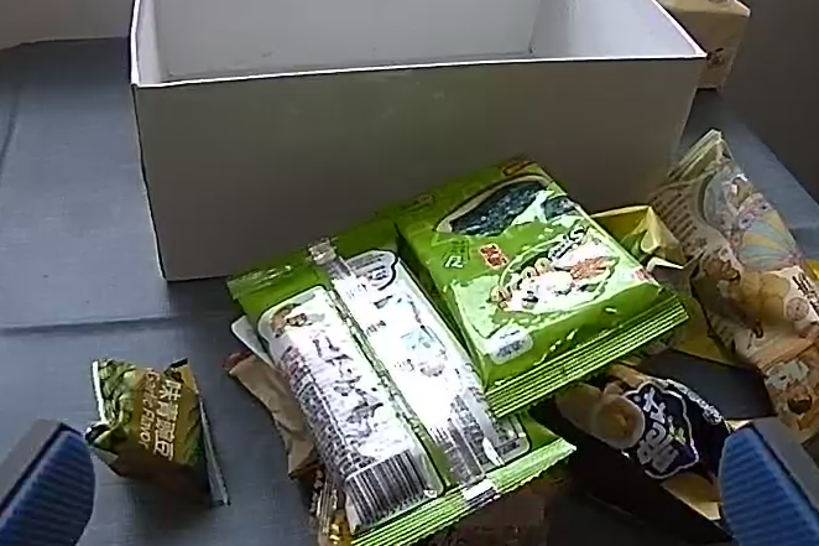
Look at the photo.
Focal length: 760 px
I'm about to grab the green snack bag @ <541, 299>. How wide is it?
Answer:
Approximately 70mm.
